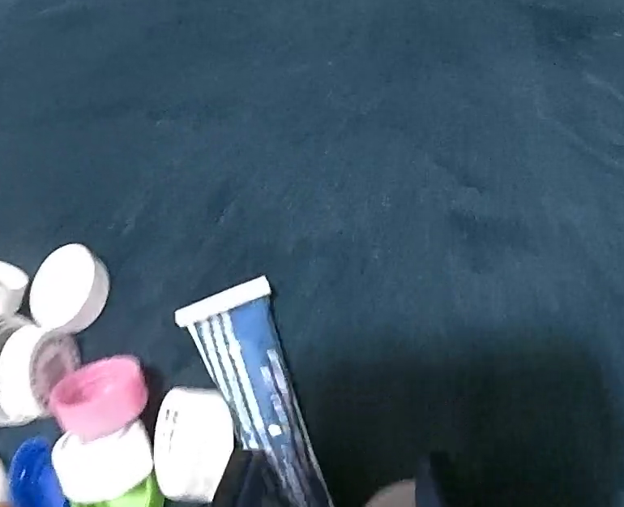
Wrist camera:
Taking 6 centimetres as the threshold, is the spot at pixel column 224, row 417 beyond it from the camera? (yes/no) Yes.
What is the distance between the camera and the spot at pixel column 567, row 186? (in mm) 137 millimetres.
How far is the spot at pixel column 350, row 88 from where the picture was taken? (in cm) 17 centimetres.
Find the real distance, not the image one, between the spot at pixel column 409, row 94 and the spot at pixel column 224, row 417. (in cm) 12 centimetres.
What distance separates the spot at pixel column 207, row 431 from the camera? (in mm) 117 millimetres.
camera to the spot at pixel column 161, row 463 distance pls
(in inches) 4 inches.
